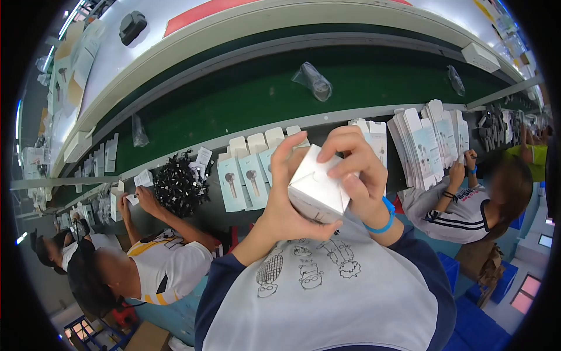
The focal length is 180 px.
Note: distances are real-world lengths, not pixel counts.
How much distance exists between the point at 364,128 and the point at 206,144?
1.870ft

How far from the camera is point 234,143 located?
56.7 centimetres

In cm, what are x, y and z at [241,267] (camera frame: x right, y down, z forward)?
(-8.6, 17.1, 30.4)

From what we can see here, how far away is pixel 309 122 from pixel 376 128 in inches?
9.22

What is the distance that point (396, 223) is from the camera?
295 mm

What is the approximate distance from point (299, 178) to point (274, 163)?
0.106 ft

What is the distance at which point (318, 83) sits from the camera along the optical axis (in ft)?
1.80

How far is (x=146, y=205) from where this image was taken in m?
0.51

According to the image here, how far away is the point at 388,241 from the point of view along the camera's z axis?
0.28 meters

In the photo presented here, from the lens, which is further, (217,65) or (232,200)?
(217,65)

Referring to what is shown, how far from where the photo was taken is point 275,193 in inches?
7.90

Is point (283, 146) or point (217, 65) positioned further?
point (217, 65)

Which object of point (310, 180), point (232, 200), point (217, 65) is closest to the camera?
point (310, 180)

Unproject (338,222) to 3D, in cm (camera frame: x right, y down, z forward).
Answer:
(6.0, 5.2, 19.5)

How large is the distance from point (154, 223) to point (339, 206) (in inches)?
39.14

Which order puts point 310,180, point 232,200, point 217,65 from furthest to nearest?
point 217,65 > point 232,200 > point 310,180

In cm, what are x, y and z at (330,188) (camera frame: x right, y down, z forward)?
(4.4, 1.1, 17.1)

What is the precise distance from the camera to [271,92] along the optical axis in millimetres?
625

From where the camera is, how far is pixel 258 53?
0.60 meters

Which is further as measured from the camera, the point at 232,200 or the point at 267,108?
the point at 267,108

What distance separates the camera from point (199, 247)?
551mm

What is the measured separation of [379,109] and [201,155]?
0.71m

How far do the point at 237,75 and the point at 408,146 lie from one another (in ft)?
2.25
